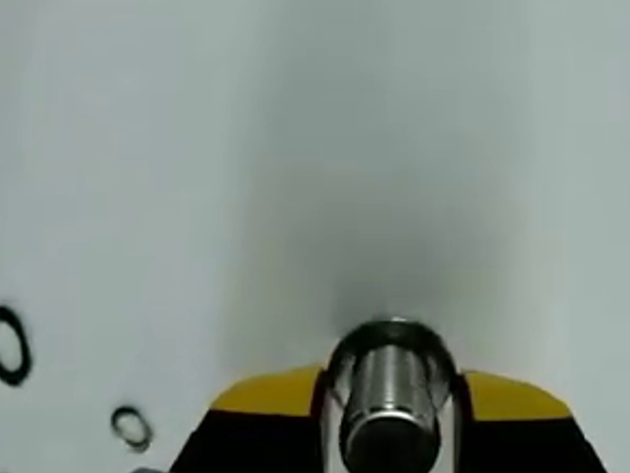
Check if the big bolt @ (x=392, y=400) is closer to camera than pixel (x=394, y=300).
yep
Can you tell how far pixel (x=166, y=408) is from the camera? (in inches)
6.0 in
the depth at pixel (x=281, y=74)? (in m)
0.149 m
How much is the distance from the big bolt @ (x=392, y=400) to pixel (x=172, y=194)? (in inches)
4.1 in
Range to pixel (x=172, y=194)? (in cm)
15.4 cm
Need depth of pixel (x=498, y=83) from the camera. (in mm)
137 mm
